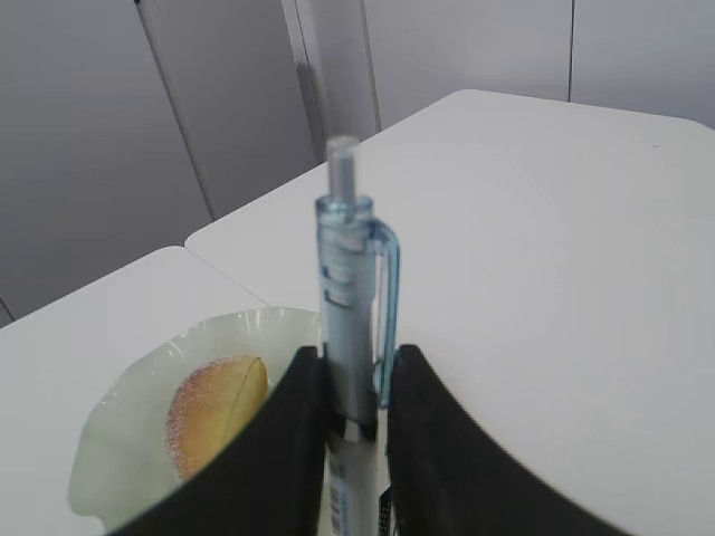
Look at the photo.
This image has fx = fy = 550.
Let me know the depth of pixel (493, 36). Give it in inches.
39.3 in.
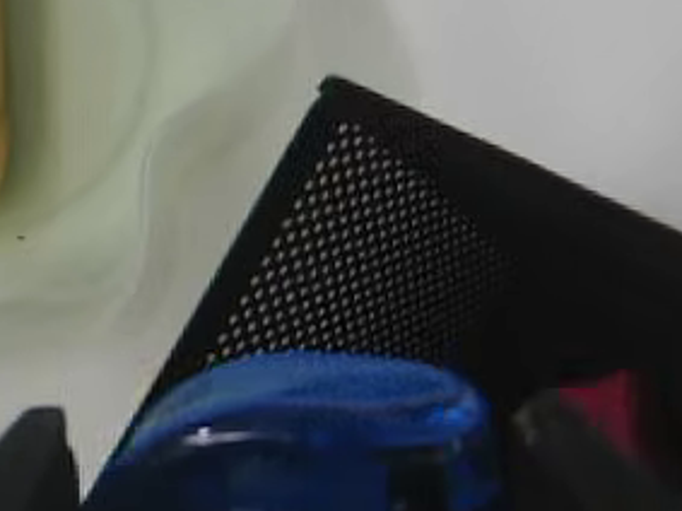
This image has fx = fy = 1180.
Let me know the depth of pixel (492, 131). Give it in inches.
10.9 in.
